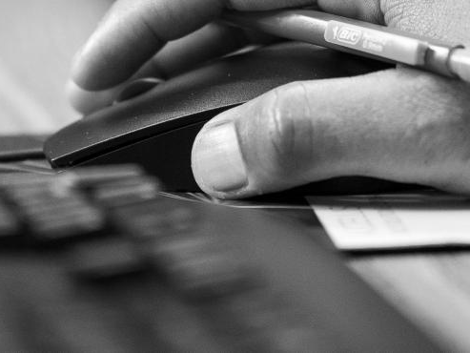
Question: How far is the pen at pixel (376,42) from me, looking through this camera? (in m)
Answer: 0.424m.

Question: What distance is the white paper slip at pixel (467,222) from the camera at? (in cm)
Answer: 40.1cm, roughly.

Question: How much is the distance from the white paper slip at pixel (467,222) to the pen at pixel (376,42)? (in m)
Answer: 0.052m

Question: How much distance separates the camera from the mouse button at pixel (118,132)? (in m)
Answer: Its depth is about 0.437m.

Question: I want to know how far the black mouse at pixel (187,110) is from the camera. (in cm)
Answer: Roughly 43.5cm.

